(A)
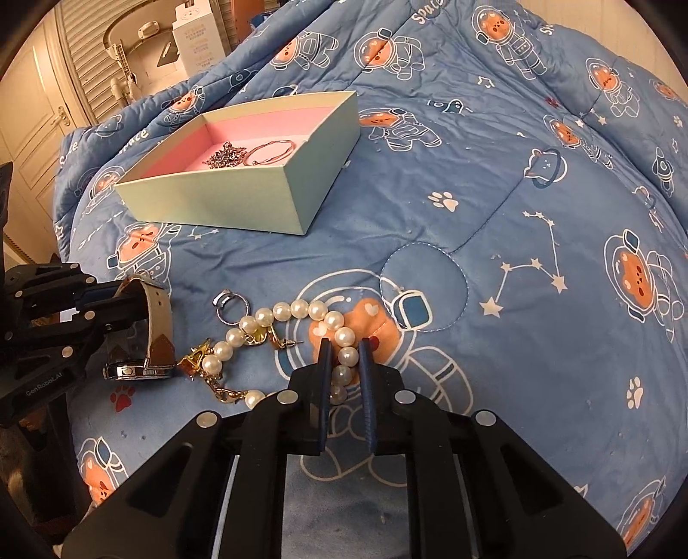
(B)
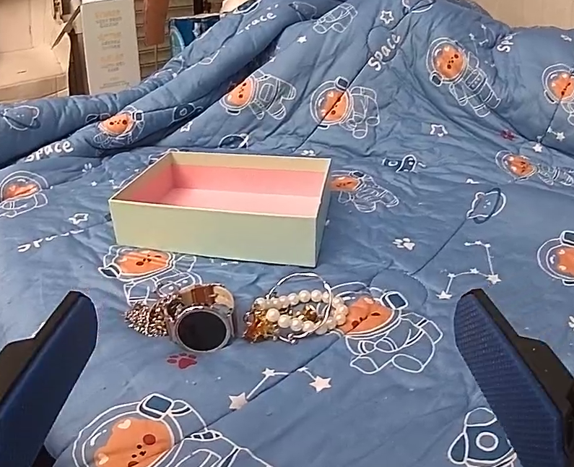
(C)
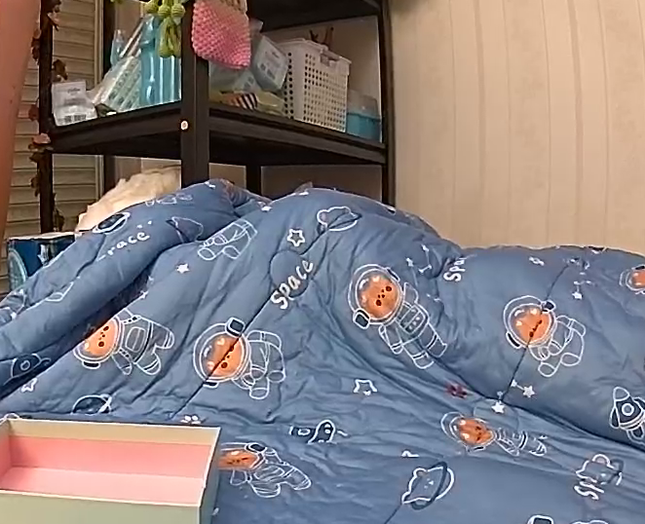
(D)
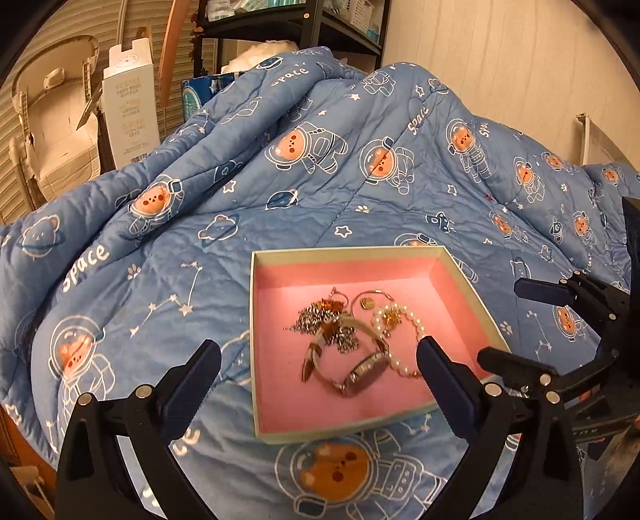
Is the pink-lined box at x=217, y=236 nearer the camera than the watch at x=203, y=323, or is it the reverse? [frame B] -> The watch.
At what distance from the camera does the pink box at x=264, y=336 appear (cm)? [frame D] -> The camera is 20.3 centimeters from the pink box at x=264, y=336.
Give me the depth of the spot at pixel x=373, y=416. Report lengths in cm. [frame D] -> Close to 16.0 centimeters.
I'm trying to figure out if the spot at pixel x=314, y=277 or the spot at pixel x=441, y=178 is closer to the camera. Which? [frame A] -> Should be the spot at pixel x=314, y=277.
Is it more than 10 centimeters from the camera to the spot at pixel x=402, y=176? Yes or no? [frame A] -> Yes.
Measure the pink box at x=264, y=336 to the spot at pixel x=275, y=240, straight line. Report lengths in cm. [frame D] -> Straight line: 12.8 centimeters.
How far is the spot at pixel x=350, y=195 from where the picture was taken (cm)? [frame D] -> 36.4 centimeters.
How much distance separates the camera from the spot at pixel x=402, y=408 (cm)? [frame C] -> The spot at pixel x=402, y=408 sits about 65.6 centimeters away.
